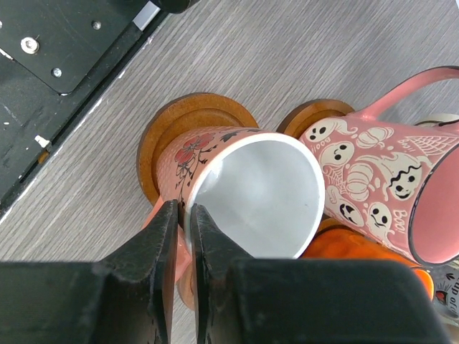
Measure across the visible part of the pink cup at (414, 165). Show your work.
Actual size ≈ 12.7 cm
Edges: (389, 91), (448, 260)
Apparent size = √((448 - 389)² + (260 - 91)²) = 179 px
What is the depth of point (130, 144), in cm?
23.6
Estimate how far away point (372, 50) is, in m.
0.293
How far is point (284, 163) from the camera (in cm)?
17.7
